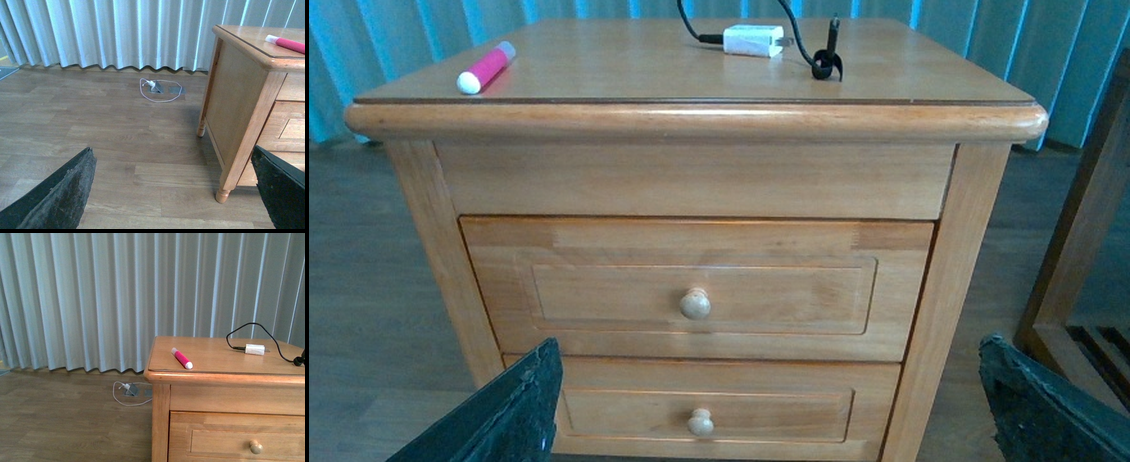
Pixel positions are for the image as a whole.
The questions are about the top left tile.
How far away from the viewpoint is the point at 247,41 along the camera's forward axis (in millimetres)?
465

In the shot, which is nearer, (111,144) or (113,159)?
(113,159)

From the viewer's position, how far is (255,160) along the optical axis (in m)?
0.096

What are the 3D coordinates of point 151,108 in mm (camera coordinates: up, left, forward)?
(54, 5, 1199)

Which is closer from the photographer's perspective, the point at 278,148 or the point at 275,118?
the point at 275,118

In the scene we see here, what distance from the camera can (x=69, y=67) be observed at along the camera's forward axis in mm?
1757

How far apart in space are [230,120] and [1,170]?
2.935ft

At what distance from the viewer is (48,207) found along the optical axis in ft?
0.204

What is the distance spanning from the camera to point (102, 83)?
1500 millimetres

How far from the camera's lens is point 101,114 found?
3.696 feet

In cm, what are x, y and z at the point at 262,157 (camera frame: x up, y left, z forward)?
(-1.9, -5.2, 8.9)

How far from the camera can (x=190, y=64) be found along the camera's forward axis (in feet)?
5.610

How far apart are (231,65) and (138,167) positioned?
0.525 m

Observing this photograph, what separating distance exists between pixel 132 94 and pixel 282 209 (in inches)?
51.24

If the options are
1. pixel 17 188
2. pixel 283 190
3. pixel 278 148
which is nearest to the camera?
pixel 283 190

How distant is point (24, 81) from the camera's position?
1.492 m

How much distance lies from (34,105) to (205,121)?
1040mm
